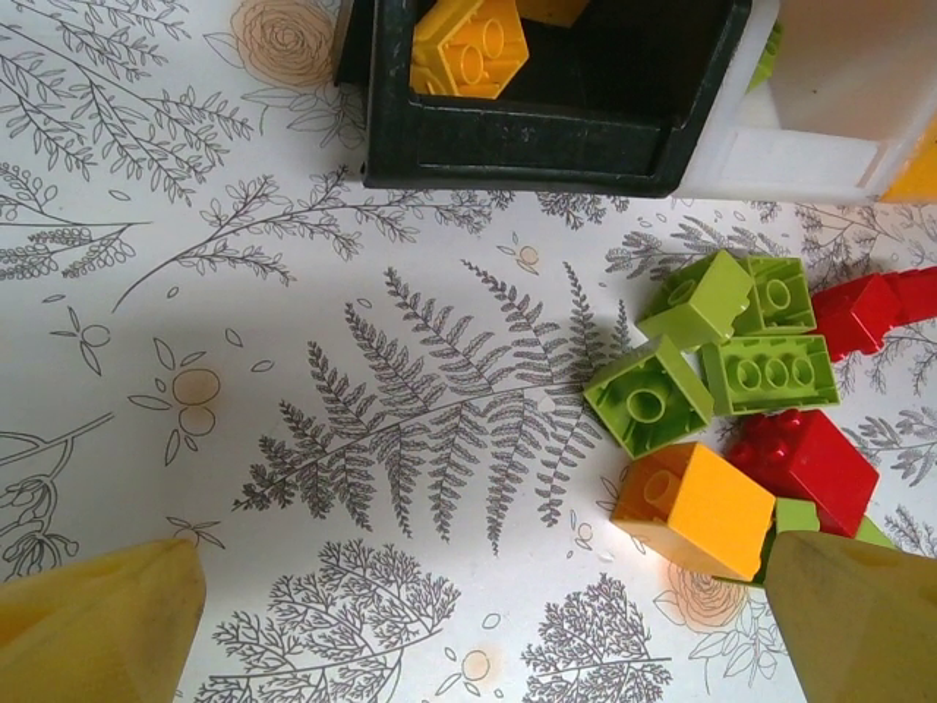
Prompt: Quick sanity check: is the orange lego at x=688, y=504 closer than 20 cm to the end effector tips? Return a boolean.
Response: True

Prompt: Quick sanity check: is the red block at x=795, y=453 closer than 30 cm to the end effector tips? Return a boolean.
Response: True

Prompt: Quick sanity check: is the black bin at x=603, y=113 closer than 8 cm to the end effector tips? Return a boolean.
Response: False

